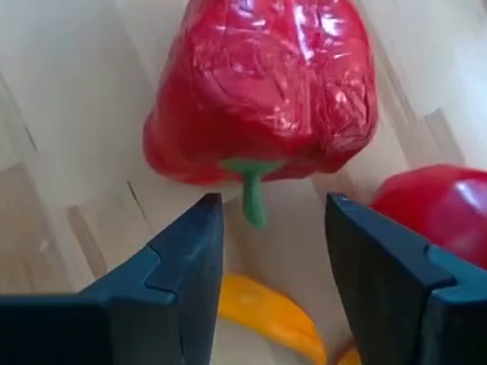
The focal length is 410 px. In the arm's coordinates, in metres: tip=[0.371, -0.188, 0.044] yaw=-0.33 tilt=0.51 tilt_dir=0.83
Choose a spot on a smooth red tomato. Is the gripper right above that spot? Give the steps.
Smooth red tomato: pixel (473, 229)
Where the gripper would land: (268, 208)
Gap right in the picture ≈ 0.060 m
Gap up in the picture ≈ -0.006 m
Picture right, in the arm's axes = (cos(yaw), sin(yaw)) = (cos(-0.33), sin(-0.33)) = (0.946, -0.324)
Picture up, in the arm's axes = (-sin(yaw), cos(yaw)) = (0.324, 0.946)
Move = gap right · picture right + gap up · picture up = 0.060 · (0.946, -0.324) + (-0.006) · (0.324, 0.946) = (0.055, -0.025) m
Target = tip + move = (0.371, -0.188) + (0.055, -0.025) = (0.426, -0.213) m
Distance to move = √(0.055² + (-0.025)²) = 0.060 m
Lined up (within 0.02 m)? 0.060 ≥ 0.02, so no
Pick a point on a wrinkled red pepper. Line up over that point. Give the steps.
Wrinkled red pepper: pixel (264, 70)
Where the gripper would land: (268, 208)
Gap right in the picture ≈ -0.009 m
Gap up in the picture ≈ 0.034 m
Picture right, in the arm's axes = (cos(yaw), sin(yaw)) = (cos(-0.33), sin(-0.33)) = (0.946, -0.324)
Picture up, in the arm's axes = (-sin(yaw), cos(yaw)) = (0.324, 0.946)
Move = gap right · picture right + gap up · picture up = -0.009 · (0.946, -0.324) + 0.034 · (0.324, 0.946) = (0.003, 0.035) m
Target = tip + move = (0.371, -0.188) + (0.003, 0.035) = (0.374, -0.153) m
Distance to move = √(0.003² + 0.035²) = 0.035 m
Lined up already (within 0.02 m)? 0.035 ≥ 0.02, so no
